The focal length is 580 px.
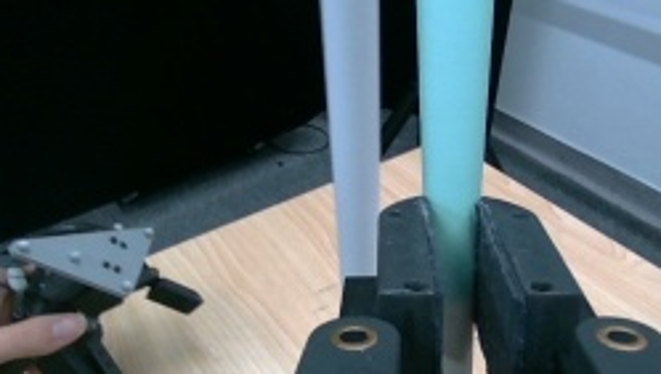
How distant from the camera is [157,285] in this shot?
475 millimetres

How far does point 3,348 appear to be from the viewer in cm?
37.3

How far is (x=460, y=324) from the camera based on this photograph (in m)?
0.106

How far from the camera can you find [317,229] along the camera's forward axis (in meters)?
0.627

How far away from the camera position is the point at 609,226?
4.894 ft

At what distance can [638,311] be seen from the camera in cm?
49.6

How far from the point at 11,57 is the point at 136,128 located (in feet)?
1.079

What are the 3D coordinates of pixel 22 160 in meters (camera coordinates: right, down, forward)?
(-0.725, -0.061, 1.473)

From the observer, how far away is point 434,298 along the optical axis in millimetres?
73

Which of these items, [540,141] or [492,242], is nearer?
[492,242]

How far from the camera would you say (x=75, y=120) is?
1495mm

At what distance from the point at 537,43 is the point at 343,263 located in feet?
5.348

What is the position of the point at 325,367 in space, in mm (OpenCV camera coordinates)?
(0, 20, 63)

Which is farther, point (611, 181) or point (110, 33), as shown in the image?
point (611, 181)

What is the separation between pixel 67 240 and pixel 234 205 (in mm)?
1326

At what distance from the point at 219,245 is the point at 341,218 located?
0.397m

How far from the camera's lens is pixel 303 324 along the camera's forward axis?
517 millimetres

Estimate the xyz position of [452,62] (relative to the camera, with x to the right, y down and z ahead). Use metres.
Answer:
(0.018, -0.019, 0.086)

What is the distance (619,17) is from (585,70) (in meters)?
0.184

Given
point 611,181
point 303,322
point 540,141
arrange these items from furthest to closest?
point 540,141
point 611,181
point 303,322

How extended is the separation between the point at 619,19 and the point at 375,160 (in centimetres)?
147.2

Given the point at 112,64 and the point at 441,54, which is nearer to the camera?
the point at 441,54

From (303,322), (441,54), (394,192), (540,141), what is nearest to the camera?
(441,54)
